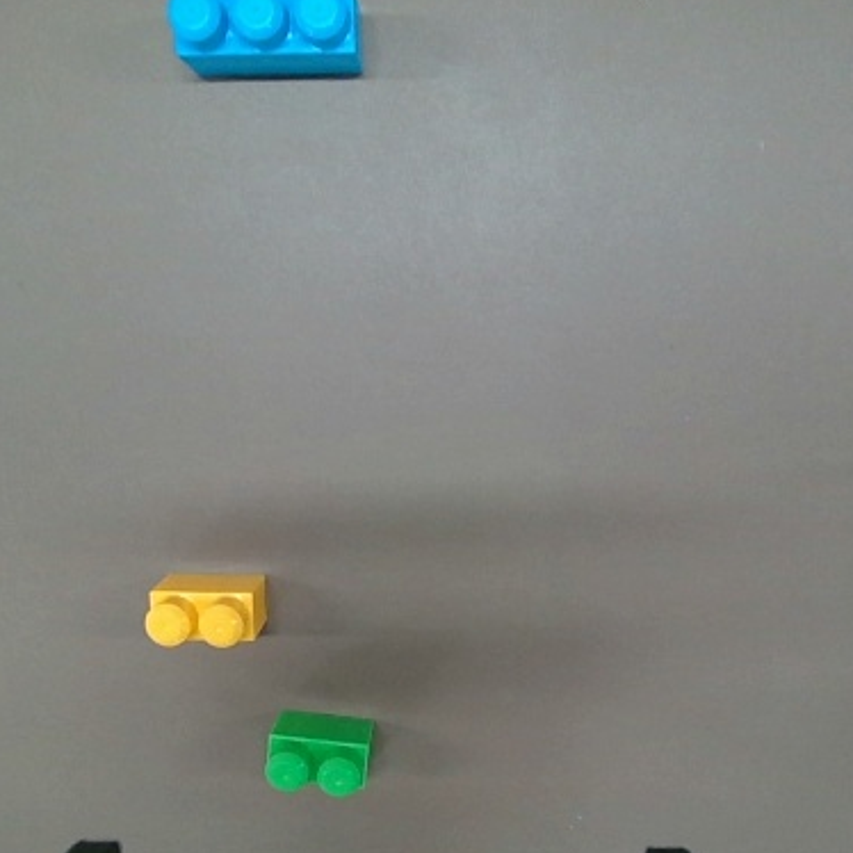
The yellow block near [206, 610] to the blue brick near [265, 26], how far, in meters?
approx. 0.320 meters
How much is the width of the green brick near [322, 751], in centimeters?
approx. 6.3 centimeters
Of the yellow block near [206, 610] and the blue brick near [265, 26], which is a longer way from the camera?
the yellow block
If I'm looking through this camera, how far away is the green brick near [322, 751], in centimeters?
approx. 54.4 centimeters
